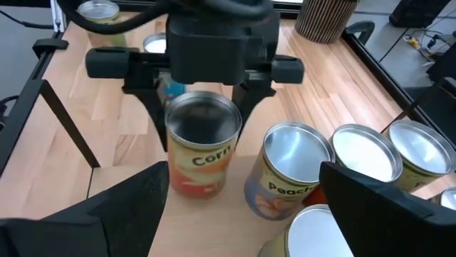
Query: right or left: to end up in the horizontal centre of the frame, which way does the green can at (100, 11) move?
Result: right
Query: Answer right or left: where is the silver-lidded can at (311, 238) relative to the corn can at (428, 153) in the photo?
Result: left
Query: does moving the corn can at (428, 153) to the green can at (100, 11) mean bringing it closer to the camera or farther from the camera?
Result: farther
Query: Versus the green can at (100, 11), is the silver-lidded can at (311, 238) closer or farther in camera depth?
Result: closer
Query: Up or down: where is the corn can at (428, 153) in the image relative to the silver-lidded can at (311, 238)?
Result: up
